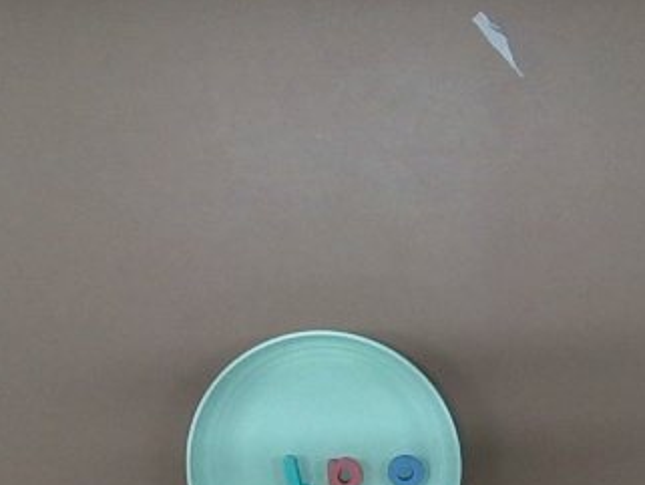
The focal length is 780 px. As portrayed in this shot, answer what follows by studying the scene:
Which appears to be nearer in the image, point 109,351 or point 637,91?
point 637,91

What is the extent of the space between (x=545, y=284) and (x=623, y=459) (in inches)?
5.54

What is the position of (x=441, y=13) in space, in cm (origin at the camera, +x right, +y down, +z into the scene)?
(8.4, -16.1, 55.9)

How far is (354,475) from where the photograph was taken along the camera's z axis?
56.0 cm

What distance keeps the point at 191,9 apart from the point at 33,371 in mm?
295

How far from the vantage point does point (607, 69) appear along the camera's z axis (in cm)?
54.9

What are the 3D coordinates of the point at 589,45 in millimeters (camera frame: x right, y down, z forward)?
(187, -137, 550)

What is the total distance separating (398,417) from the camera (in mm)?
561

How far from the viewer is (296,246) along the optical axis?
1.876 ft

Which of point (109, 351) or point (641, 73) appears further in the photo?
point (109, 351)

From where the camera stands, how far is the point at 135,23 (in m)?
0.58

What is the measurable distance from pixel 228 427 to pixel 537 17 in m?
0.37

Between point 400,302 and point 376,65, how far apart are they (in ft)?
0.56

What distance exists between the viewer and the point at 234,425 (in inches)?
22.40

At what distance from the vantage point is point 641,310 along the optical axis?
21.66 inches

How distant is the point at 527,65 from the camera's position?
21.83 inches

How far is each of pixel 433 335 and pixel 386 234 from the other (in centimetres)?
8.0

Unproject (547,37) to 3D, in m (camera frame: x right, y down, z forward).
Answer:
(0.158, -0.143, 0.553)

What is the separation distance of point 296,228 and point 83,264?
16.3cm

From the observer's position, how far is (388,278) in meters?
0.57
